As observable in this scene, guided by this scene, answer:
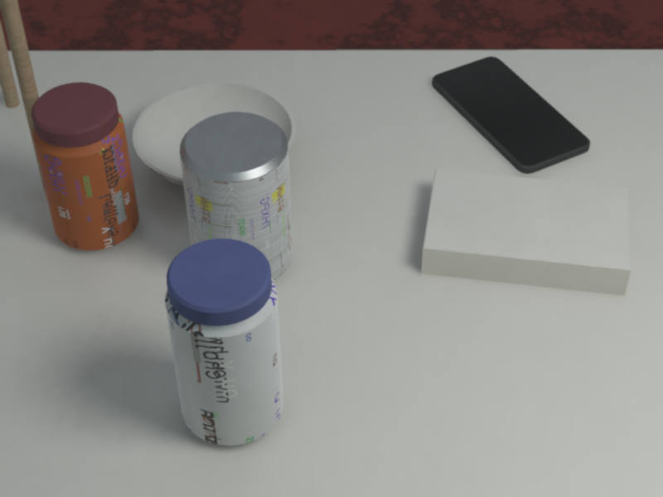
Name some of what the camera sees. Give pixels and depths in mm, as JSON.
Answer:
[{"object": "phone", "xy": [510, 114], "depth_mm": 999}, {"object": "jar", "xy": [84, 166], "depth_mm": 835}]

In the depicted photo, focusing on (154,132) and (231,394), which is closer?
(231,394)

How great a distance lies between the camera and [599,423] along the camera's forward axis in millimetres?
778

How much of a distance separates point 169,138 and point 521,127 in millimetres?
289

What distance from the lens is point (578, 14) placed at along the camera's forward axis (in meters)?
2.369

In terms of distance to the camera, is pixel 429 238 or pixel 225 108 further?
pixel 225 108

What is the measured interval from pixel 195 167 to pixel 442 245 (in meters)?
0.187

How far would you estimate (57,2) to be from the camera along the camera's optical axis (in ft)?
7.935

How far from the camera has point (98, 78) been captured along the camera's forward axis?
105.5 cm

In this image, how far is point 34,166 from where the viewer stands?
96.9cm

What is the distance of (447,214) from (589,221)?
0.341 ft

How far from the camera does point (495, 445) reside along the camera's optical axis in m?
0.767

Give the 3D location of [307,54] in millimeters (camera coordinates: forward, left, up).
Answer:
(1078, 22, 175)

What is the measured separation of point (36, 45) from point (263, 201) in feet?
5.336

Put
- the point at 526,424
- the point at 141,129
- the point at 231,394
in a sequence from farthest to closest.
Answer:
the point at 141,129
the point at 526,424
the point at 231,394

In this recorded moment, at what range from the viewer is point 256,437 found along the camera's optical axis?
30.05 inches

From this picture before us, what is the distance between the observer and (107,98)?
0.843m

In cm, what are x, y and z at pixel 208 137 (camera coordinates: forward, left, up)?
(81.9, 8.4, 7.5)
